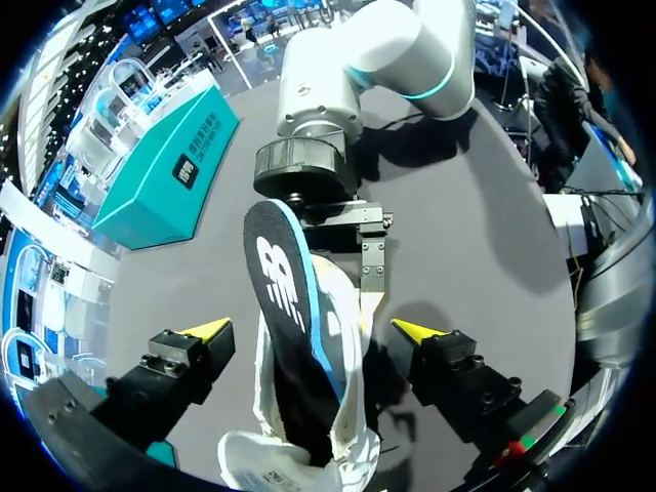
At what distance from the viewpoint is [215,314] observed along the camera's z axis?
272mm

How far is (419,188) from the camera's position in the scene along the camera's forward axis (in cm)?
26.6

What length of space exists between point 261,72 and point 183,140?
3.994m

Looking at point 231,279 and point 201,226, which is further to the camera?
point 201,226

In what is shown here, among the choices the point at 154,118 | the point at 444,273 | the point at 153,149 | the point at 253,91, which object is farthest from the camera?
the point at 154,118

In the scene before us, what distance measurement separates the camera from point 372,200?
0.278 meters

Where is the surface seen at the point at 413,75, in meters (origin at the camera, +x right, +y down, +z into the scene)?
(0.094, -0.173, 0.154)

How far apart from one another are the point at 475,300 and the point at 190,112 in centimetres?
56.2

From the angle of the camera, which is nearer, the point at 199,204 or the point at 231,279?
the point at 231,279

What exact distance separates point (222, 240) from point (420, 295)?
29.4 centimetres

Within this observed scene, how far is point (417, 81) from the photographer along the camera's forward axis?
0.530 ft

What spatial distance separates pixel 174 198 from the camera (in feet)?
1.009

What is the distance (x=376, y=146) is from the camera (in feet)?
1.039

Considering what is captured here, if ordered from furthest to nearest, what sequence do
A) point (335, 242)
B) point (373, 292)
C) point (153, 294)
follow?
point (153, 294) → point (335, 242) → point (373, 292)

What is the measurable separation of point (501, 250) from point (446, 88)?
202 mm

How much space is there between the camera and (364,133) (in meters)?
0.337

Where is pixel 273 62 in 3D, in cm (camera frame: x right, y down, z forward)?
(-86.4, -334.2, 283.2)

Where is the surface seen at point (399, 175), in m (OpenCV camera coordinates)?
(0.111, -0.098, 0.282)

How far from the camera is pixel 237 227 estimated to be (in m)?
0.326

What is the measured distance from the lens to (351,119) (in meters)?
0.191

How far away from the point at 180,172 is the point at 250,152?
15.3 centimetres

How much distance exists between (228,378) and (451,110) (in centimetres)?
44.5
